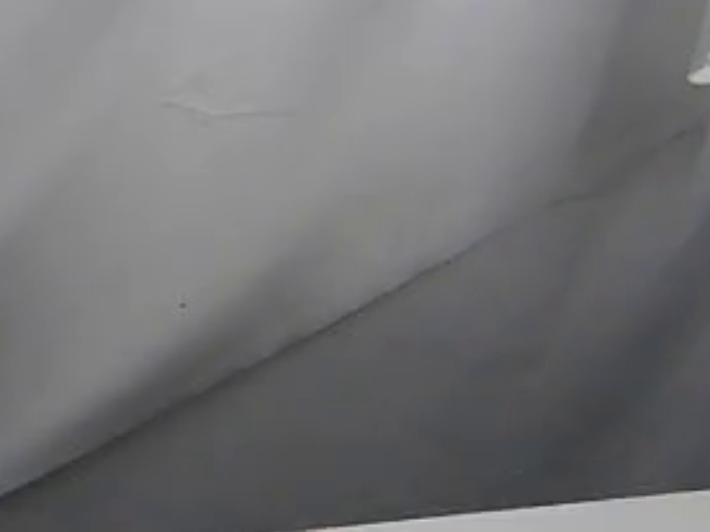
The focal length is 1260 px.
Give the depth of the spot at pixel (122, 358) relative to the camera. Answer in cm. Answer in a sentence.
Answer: The distance from the camera to the spot at pixel (122, 358) is 100.1 centimetres.
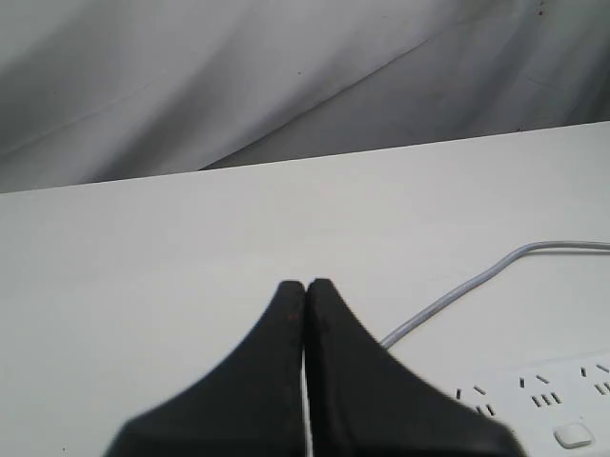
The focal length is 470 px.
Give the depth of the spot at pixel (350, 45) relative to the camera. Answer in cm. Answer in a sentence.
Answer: The distance from the camera to the spot at pixel (350, 45) is 93.3 centimetres.
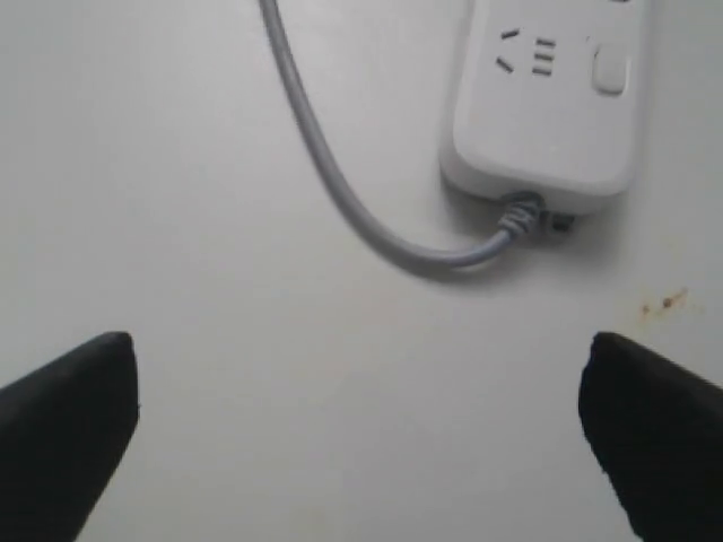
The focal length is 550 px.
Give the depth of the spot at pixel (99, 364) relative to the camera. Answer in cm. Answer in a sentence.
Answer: The distance from the camera to the spot at pixel (99, 364) is 10.3 centimetres.
